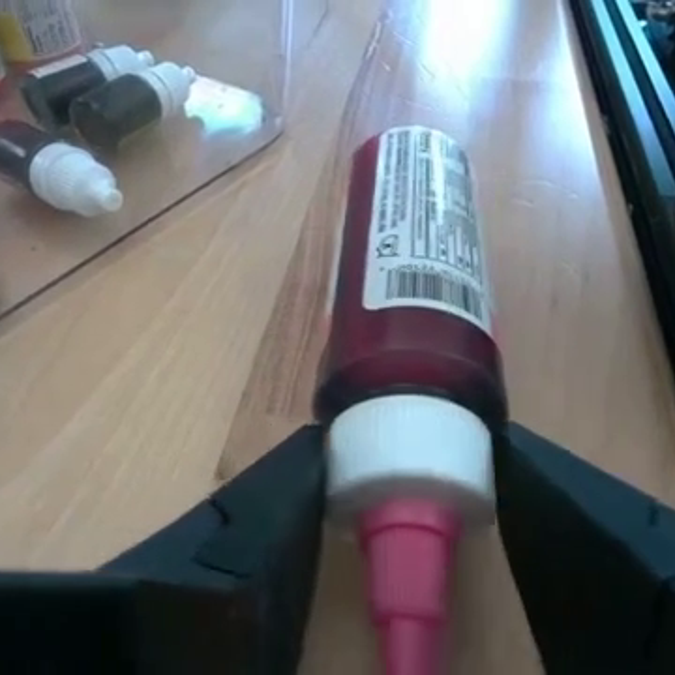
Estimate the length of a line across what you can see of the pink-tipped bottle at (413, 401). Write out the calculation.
True size ≈ 3.2 cm
Edges: (315, 401), (505, 401)
Apparent size = 505 - 315 = 190 px
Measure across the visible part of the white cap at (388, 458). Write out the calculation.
True size ≈ 2.5 cm
Edges: (328, 457), (491, 461)
Apparent size = √((491 - 328)² + (461 - 457)²) = 163 px
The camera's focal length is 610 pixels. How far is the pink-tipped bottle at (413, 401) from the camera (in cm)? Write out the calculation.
Distance = focal length × true size / apparent size = 610 × 3.2 / 190 = 10.3 cm
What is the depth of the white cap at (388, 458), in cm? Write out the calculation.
Distance = focal length × true size / apparent size = 610 × 2.5 / 163 = 9.4 cm
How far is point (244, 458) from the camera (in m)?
0.128
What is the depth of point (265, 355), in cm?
14.8
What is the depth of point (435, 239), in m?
0.120
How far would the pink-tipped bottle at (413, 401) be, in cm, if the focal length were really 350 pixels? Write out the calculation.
Distance = focal length × true size / apparent size = 350 × 3.2 / 190 = 5.9 cm
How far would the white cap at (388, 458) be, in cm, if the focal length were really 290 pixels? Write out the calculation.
Distance = focal length × true size / apparent size = 290 × 2.5 / 163 = 4.4 cm
